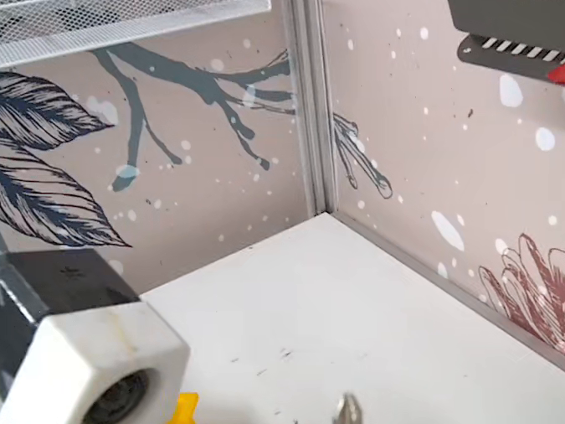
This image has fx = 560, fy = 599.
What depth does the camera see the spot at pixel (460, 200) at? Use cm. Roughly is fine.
The camera is 70 cm from the spot at pixel (460, 200).

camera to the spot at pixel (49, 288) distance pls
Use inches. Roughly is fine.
5 in from the camera.

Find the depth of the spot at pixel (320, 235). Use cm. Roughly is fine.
Roughly 87 cm.

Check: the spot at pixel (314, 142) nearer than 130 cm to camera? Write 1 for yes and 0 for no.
1

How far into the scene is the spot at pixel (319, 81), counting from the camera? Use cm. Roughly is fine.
Somewhere near 88 cm.

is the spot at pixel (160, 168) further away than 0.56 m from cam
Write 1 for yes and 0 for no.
1

